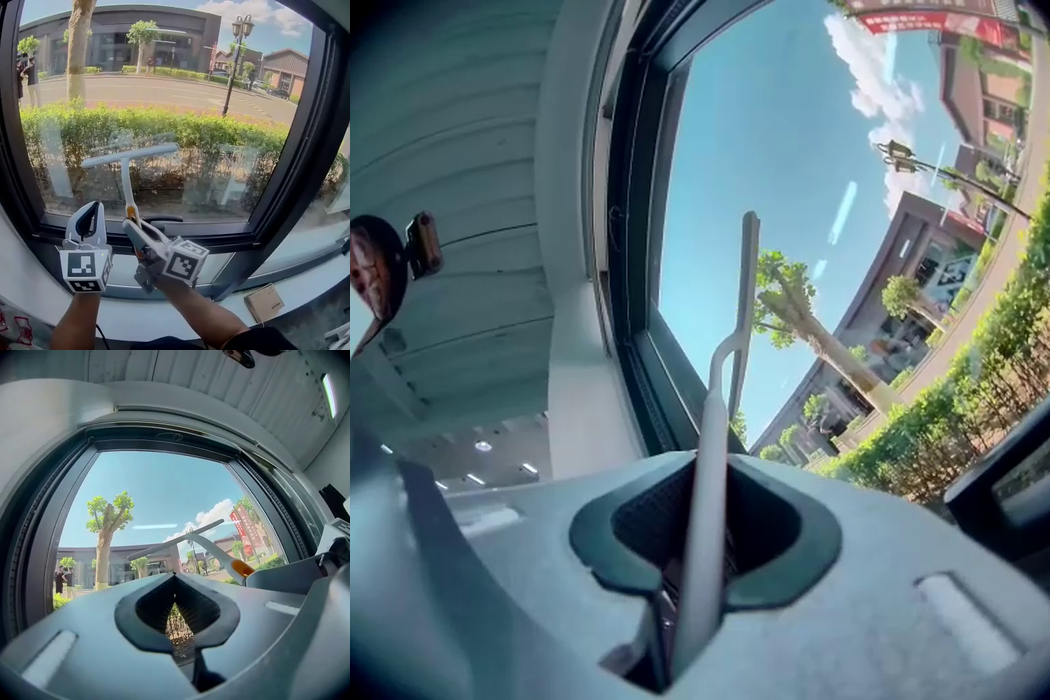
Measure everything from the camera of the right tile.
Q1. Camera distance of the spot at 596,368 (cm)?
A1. 64.2

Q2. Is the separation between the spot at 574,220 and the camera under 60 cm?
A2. no

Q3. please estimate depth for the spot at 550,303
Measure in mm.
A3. 1370

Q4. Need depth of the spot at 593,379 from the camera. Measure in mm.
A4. 608

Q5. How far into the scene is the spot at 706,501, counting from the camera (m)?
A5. 0.079

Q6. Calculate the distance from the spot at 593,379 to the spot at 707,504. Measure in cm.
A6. 62.7

